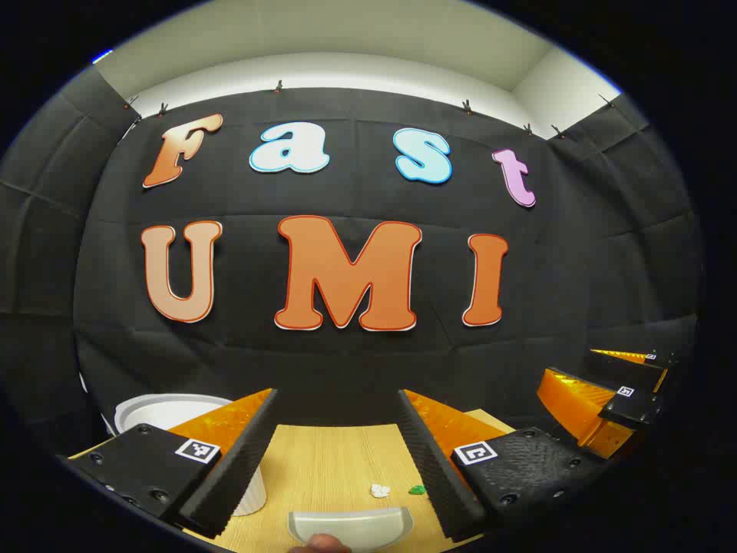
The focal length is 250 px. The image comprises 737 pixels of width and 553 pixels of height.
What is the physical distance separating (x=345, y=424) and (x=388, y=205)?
0.566 metres

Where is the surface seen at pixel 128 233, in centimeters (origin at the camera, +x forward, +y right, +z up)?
(38.1, -58.8, 12.8)

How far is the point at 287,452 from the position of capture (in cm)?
35.1

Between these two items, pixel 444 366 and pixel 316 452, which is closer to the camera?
pixel 316 452

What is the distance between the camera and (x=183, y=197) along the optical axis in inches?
16.41

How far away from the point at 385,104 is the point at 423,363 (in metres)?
0.756

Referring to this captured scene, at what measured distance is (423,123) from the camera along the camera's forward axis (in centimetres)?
53.7

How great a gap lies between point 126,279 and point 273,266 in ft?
1.329

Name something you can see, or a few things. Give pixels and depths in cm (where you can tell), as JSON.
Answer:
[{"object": "pale dustpan", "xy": [348, 527]}, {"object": "wooden desk", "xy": [322, 460], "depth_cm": 34.0}, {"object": "white scrap", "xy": [381, 489]}, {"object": "green scrap", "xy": [416, 489]}, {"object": "white garbage bin", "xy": [170, 415]}]

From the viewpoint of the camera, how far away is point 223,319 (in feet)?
1.392

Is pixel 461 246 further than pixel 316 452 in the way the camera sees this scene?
Yes

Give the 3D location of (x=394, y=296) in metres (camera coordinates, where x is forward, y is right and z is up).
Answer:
(0.480, 0.051, -0.045)

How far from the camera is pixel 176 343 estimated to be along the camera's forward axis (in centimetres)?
39.7

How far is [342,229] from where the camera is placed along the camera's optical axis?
474mm

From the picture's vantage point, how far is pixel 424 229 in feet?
1.671

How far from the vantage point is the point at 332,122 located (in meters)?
0.490

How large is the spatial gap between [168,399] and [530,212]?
0.967 metres
